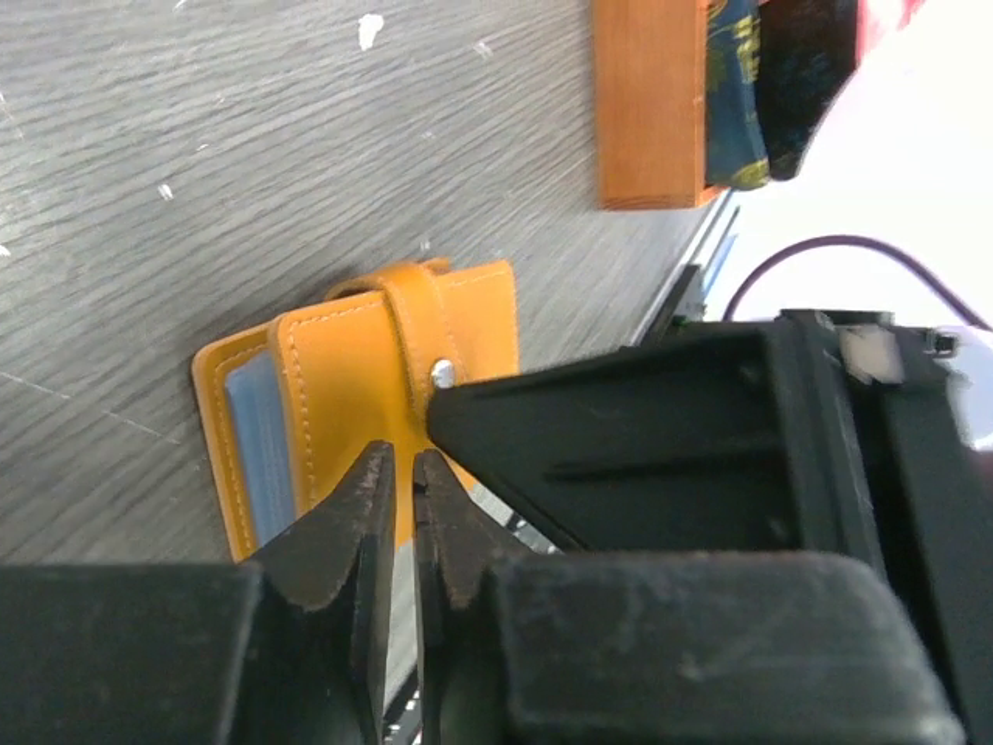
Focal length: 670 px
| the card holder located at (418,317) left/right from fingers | right by 0.4 cm |
